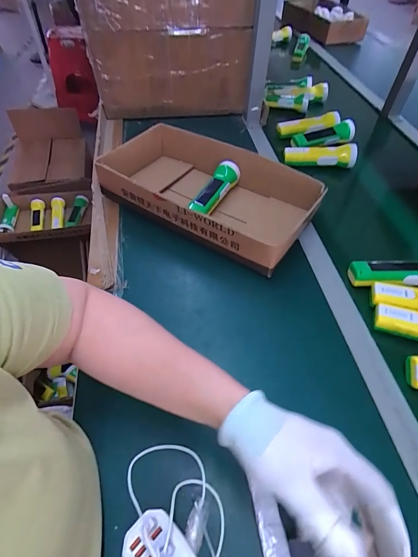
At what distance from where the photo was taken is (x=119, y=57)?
0.80 m

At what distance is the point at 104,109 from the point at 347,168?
689 millimetres

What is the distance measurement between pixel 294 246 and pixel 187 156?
33.5cm

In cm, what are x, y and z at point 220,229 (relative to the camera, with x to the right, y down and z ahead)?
(1.9, -8.2, 51.7)

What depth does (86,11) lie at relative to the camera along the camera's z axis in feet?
2.48

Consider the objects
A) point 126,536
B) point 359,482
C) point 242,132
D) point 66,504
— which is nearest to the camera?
point 359,482

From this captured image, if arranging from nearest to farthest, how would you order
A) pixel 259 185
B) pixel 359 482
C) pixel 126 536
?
pixel 359 482, pixel 126 536, pixel 259 185

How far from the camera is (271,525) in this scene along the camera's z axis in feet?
1.07

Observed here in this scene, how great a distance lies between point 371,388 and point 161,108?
897mm

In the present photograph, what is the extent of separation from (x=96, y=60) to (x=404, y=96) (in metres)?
0.90

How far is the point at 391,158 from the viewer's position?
112.4cm

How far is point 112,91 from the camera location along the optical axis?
0.84 metres

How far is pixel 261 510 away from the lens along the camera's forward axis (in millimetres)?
336

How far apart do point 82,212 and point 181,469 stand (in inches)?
42.95

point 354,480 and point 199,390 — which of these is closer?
point 354,480

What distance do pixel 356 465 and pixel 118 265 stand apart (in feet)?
1.49

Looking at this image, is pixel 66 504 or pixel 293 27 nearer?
pixel 66 504

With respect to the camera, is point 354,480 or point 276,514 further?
point 276,514

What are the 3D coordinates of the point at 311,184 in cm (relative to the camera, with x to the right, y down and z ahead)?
(20.3, -18.5, 61.5)

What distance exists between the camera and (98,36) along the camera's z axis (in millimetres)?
797

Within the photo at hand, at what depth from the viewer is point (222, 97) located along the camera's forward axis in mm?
901

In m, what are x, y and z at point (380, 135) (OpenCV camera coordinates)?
(0.596, -0.496, 1.084)

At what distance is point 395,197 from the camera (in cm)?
81.7
